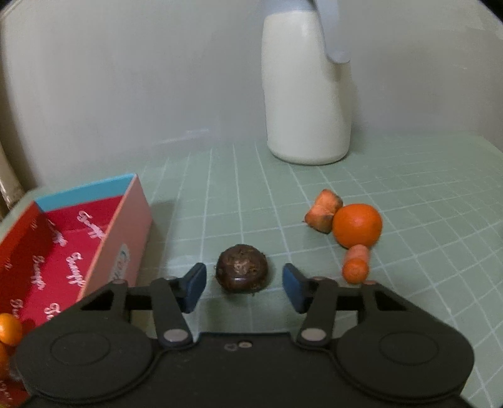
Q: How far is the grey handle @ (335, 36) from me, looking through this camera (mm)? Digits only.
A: 173
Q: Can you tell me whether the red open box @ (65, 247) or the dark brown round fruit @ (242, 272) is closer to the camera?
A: dark brown round fruit
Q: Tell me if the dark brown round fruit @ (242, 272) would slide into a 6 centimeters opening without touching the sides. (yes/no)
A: yes
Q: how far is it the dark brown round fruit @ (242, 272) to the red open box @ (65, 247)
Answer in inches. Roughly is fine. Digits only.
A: 9
